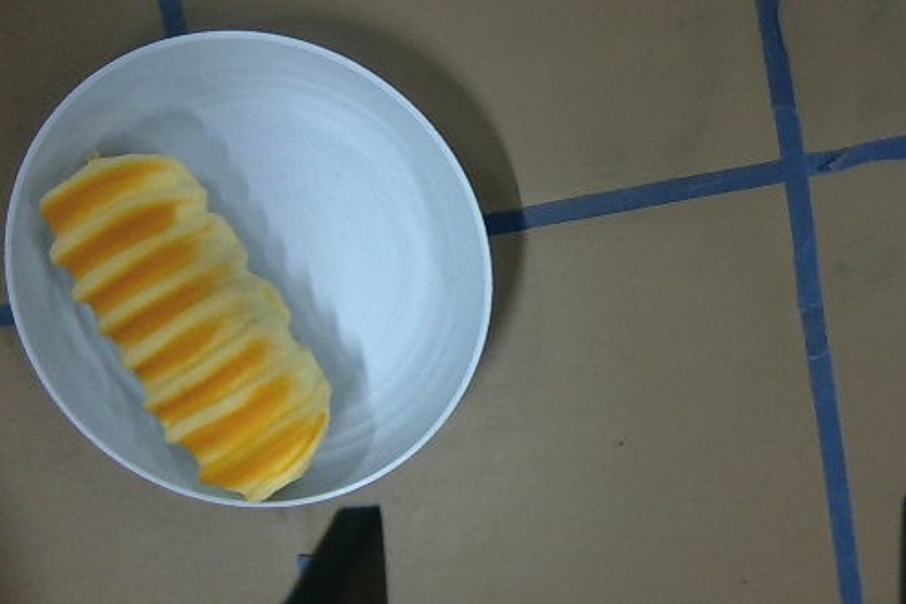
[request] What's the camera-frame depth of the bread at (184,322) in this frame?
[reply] 33.4 centimeters
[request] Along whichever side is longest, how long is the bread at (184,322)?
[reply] 15.0 centimeters
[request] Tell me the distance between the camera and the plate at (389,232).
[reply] 37.1 centimeters
